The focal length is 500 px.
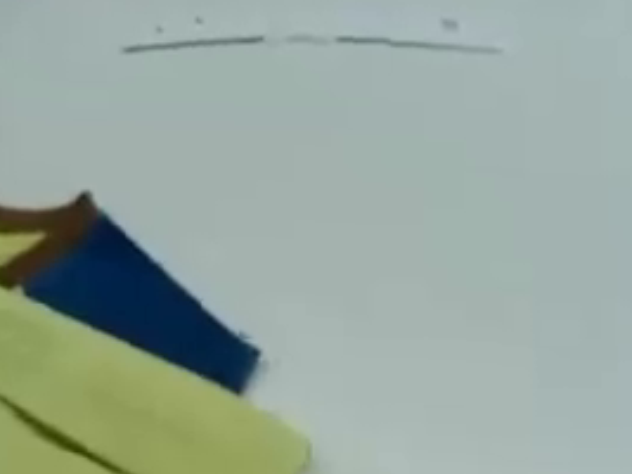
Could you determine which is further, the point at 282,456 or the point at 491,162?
the point at 491,162

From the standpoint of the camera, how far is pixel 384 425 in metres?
0.142

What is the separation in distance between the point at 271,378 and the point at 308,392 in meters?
0.013

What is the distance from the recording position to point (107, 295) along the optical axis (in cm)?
17.5

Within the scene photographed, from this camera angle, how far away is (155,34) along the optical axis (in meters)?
0.388

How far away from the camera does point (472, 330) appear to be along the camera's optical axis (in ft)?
0.539

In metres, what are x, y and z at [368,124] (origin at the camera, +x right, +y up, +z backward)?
(0.029, 0.057, -0.254)

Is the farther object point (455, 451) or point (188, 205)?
point (188, 205)

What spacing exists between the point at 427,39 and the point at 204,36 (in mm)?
167

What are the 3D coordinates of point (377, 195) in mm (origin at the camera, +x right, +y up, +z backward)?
(27, 18, -215)

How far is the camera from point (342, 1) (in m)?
0.392

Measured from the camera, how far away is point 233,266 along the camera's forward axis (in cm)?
19.2

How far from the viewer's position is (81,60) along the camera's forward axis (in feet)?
1.240

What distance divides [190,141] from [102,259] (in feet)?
0.312

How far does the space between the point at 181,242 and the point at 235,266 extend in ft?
0.095

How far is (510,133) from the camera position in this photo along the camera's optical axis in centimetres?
24.2

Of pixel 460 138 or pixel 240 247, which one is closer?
pixel 240 247

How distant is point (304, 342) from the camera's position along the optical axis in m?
0.165

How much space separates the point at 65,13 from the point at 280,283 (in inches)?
20.79

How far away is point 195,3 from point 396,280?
1.217 ft

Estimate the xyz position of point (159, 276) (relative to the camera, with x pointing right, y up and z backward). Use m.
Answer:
(-0.058, -0.014, -0.181)

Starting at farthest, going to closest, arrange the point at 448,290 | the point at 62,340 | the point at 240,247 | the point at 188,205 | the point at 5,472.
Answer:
the point at 188,205 > the point at 240,247 > the point at 448,290 > the point at 62,340 > the point at 5,472

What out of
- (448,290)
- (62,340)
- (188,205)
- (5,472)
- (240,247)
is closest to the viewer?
(5,472)
